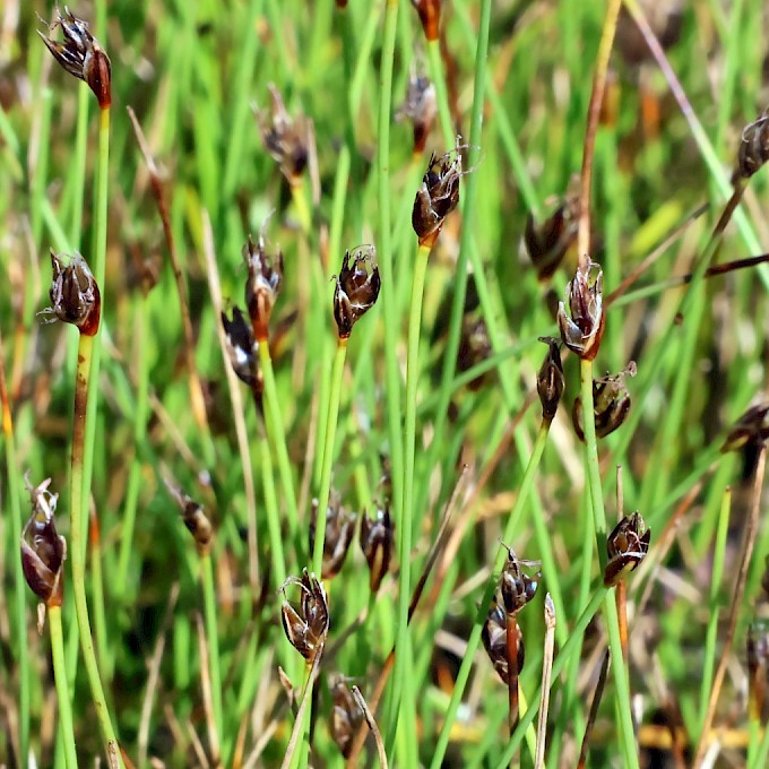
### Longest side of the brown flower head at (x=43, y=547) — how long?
1.0 centimetres

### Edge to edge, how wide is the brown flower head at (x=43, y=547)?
0.4 centimetres

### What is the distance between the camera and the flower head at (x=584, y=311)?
12.4 centimetres

